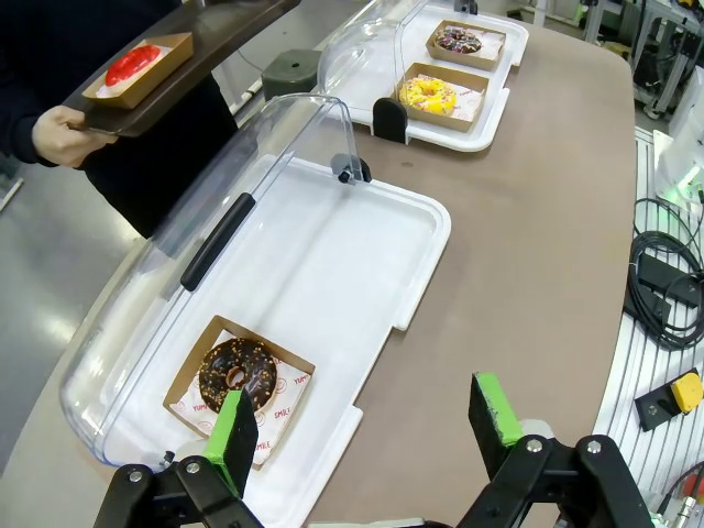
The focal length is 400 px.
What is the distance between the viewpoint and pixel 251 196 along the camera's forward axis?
1.057ft

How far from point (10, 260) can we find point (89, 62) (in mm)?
2249

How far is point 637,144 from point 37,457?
1336 millimetres

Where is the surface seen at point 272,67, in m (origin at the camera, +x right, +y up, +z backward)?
(-0.346, 0.891, -1.582)

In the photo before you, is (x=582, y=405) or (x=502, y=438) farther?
(x=582, y=405)

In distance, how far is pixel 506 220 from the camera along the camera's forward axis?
512mm

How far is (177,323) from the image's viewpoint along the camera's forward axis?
0.487m

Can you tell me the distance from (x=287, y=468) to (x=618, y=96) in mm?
861

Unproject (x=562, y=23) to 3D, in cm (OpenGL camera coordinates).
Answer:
(149.1, 172.7, -213.4)

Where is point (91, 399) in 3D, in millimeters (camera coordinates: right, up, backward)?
(-217, -109, -271)

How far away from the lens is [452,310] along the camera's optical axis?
1.514 feet

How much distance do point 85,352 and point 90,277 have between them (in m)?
1.735

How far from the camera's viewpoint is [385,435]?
403 millimetres

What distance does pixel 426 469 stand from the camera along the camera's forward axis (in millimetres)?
381

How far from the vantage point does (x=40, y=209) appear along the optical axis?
1996mm

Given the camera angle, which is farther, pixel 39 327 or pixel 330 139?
pixel 39 327

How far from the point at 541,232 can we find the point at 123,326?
0.504m

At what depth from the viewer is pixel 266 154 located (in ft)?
1.191

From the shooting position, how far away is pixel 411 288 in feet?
1.487

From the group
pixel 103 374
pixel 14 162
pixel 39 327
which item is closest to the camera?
pixel 103 374

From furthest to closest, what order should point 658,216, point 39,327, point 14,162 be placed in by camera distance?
point 14,162 > point 39,327 > point 658,216

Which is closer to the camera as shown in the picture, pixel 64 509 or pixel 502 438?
pixel 502 438

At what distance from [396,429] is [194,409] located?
22.9 cm
